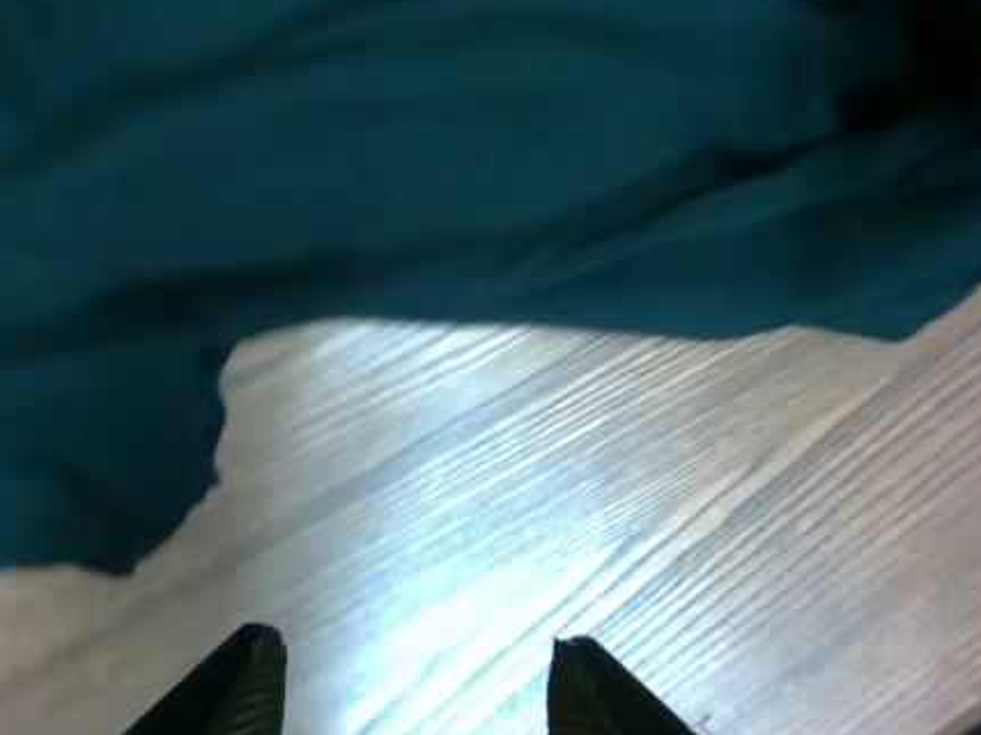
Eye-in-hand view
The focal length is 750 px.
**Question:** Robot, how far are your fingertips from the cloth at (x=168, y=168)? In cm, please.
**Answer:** 23.5

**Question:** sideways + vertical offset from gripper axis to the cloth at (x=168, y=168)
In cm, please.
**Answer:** left: 9.4, up: 2.7

